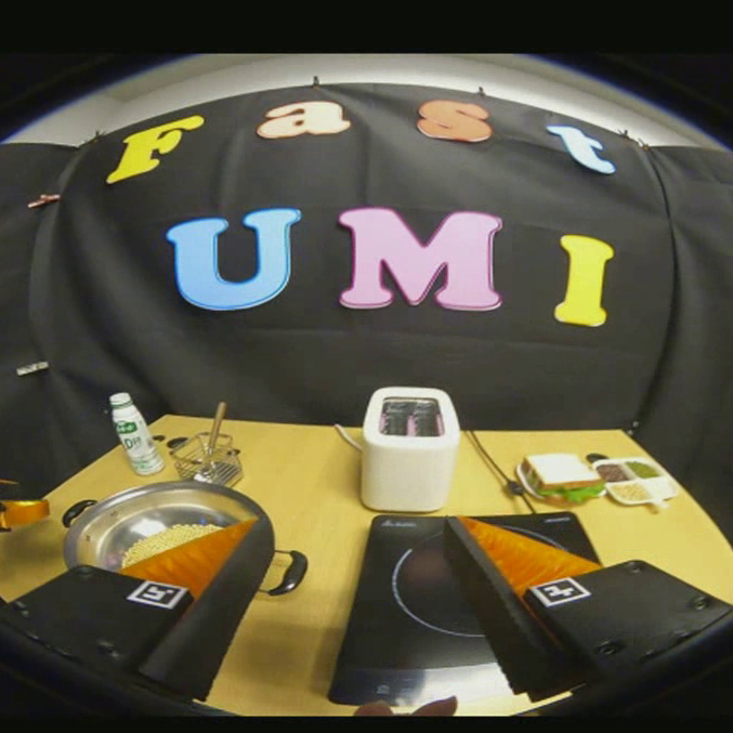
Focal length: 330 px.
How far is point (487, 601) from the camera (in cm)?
8.3
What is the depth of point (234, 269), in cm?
62.9
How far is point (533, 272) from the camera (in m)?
0.567
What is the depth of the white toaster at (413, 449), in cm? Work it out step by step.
Actual size ≈ 11.7 cm
Edges: (361, 449), (458, 449)
Size in pixels = 458 - 361 = 97 px
Depth = focal length × actual size / size in pixels = 330 × 11.7 / 97 = 39.8 cm
